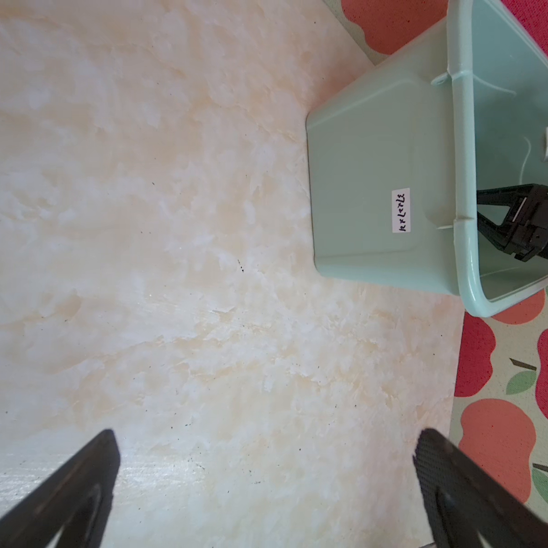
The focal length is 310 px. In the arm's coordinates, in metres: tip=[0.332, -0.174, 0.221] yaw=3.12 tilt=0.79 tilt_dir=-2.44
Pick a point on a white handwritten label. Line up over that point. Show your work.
White handwritten label: at (401, 219)
Going straight down, the gripper lands at: (116, 337)
Error right in the image ≈ 0.219 m
Error up in the image ≈ 0.098 m
Image right, in the arm's axes = (cos(yaw), sin(yaw)) = (cos(3.12), sin(3.12)) = (-1.000, 0.022)
Image up, in the arm's axes = (-sin(yaw), cos(yaw)) = (-0.022, -1.000)
Move = error right × image right + error up × image up = 0.219 × (-1.000, 0.022) + 0.098 × (-0.022, -1.000) = (-0.221, -0.093) m
New position = tip + move = (0.332, -0.174) + (-0.221, -0.093) = (0.111, -0.267) m
Length of the move = √((-0.221)² + (-0.093)²) = 0.240 m
Lined up before moving (within 0.02 m)? 0.240 ≥ 0.02, so no
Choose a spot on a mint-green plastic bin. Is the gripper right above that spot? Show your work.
Mint-green plastic bin: at (438, 124)
Going straight down, the gripper lands at: (116, 337)
Error right in the image ≈ 0.204 m
Error up in the image ≈ 0.164 m
Image right, in the arm's axes = (cos(yaw), sin(yaw)) = (cos(3.12), sin(3.12)) = (-1.000, 0.022)
Image up, in the arm's axes = (-sin(yaw), cos(yaw)) = (-0.022, -1.000)
Move = error right × image right + error up × image up = 0.204 × (-1.000, 0.022) + 0.164 × (-0.022, -1.000) = (-0.208, -0.160) m
New position = tip + move = (0.332, -0.174) + (-0.208, -0.160) = (0.124, -0.334) m
Length of the move = √((-0.208)² + (-0.160)²) = 0.262 m
Lined up (within 0.02 m)? 0.262 ≥ 0.02, so no
